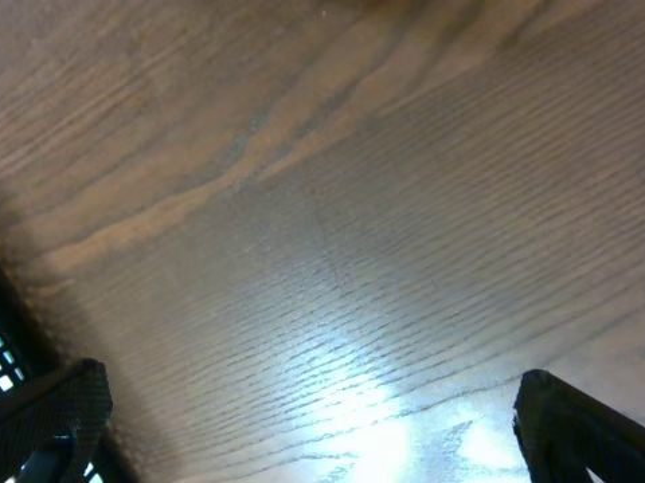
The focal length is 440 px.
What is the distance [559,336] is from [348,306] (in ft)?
0.38

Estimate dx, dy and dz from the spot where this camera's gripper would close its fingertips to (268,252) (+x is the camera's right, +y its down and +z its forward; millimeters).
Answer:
(-29, -28, 160)

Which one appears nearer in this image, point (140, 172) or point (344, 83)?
point (344, 83)

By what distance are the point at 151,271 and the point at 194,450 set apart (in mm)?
126

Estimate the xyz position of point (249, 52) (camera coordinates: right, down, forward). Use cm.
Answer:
(-4.0, -10.2, 23.3)

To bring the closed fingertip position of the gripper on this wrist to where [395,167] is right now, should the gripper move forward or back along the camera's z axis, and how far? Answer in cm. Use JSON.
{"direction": "forward", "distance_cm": 14.0}

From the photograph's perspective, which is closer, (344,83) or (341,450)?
(344,83)

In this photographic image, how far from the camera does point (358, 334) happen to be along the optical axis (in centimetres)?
25.8

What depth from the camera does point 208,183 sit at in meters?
0.25

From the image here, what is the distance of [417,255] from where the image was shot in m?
0.24

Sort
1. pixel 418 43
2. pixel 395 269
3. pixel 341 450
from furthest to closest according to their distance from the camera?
pixel 341 450 → pixel 395 269 → pixel 418 43

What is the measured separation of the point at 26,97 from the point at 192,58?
0.11 metres

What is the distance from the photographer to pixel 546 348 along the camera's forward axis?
0.24 meters

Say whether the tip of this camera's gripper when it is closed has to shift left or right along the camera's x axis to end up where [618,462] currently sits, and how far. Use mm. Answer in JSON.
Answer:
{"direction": "right", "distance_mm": 48}

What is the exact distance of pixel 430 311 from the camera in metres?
0.25

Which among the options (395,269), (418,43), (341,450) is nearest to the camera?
(418,43)

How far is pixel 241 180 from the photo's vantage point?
9.77 inches

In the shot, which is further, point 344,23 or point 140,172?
point 140,172

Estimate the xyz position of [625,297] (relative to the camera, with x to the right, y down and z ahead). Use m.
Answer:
(0.160, 0.029, 0.233)

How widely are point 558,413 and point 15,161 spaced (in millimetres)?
310

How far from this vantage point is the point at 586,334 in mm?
240

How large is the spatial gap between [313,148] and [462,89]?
0.08m

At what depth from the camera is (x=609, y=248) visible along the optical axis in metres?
0.23

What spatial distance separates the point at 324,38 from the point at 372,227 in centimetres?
10.4

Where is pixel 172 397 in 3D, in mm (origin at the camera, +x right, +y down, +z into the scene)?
(-99, 103, 284)

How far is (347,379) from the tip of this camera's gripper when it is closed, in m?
0.18

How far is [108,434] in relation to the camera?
0.30 meters
